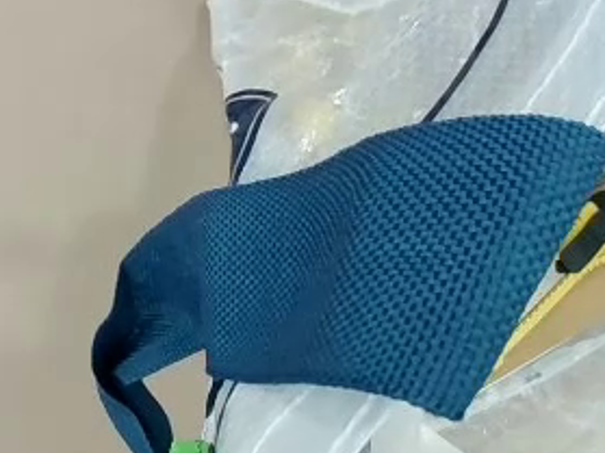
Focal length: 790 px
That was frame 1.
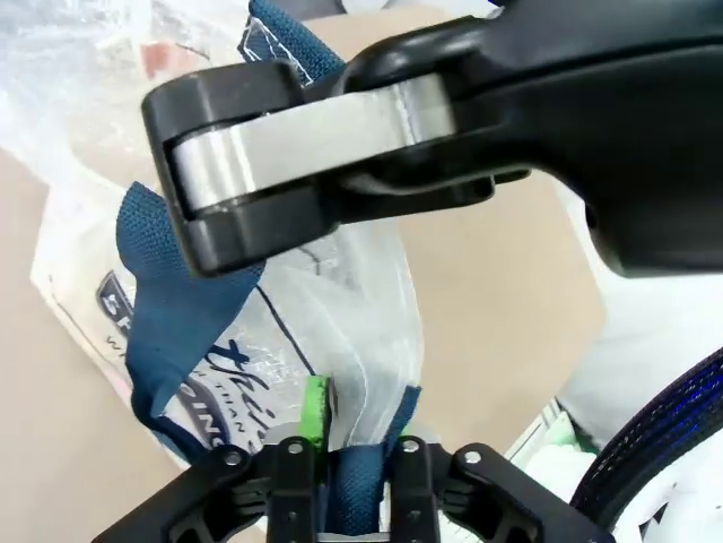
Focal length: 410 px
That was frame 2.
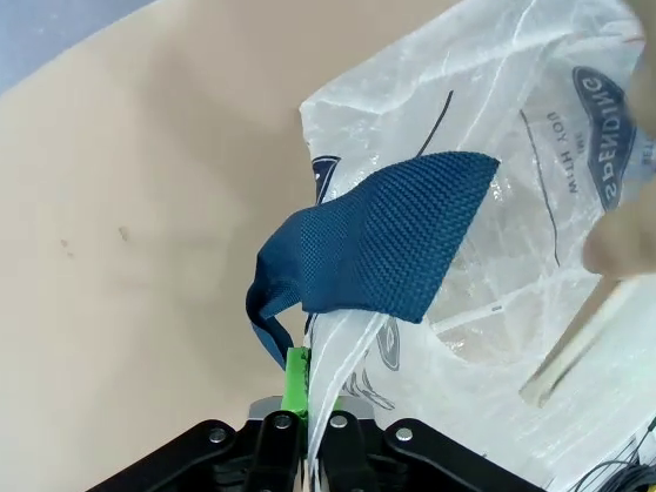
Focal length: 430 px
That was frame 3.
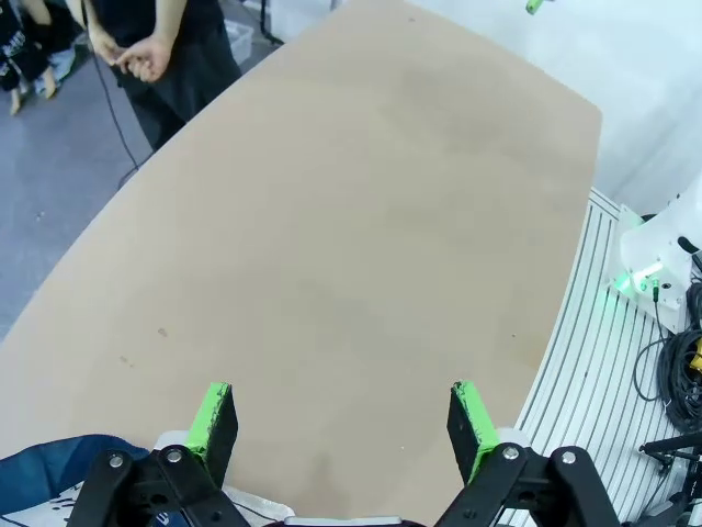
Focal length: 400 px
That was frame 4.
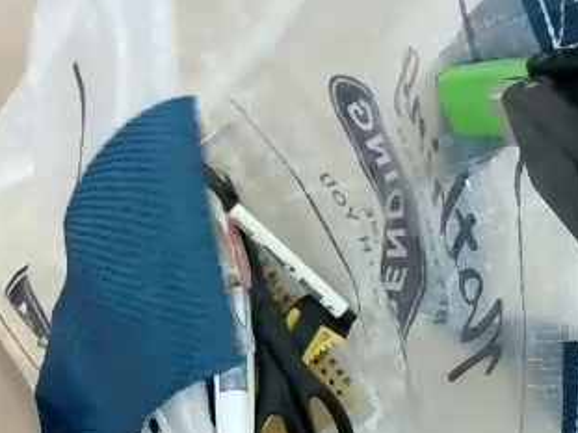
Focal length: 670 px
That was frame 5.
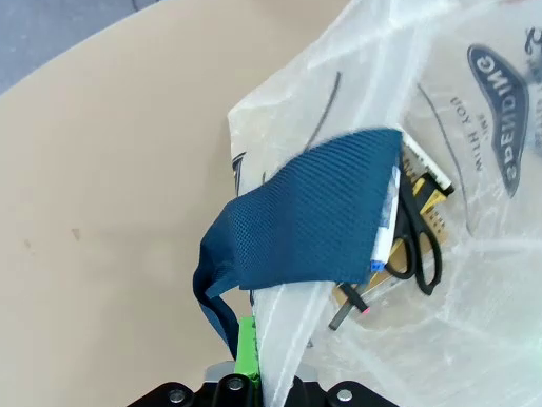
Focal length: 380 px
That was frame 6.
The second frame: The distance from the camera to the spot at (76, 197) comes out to 0.307 m.
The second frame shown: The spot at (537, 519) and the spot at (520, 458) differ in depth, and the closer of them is the spot at (537, 519).
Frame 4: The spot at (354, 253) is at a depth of 0.484 m.
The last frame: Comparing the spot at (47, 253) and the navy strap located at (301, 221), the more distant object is the spot at (47, 253).
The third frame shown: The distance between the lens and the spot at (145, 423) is 0.336 m.
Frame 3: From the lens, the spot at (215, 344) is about 0.348 m away.
